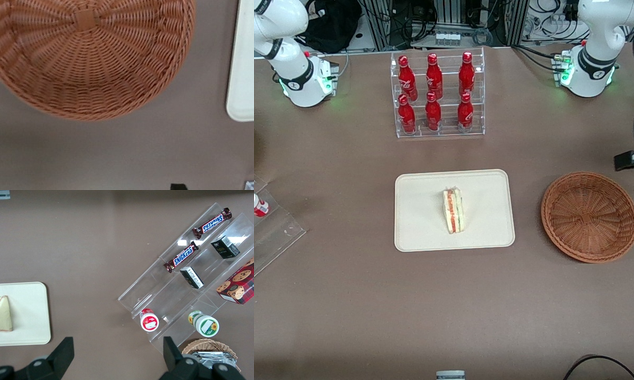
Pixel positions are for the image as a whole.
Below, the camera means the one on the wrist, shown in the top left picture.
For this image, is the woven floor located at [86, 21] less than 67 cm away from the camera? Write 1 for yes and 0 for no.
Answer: 1
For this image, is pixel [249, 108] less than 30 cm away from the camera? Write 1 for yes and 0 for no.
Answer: 0
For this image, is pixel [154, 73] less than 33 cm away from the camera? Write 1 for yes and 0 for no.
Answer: 0
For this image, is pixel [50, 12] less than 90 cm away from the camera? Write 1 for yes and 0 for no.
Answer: 1
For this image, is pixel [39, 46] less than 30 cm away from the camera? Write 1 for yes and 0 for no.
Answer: 0
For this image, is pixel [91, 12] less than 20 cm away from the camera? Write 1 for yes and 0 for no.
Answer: 0
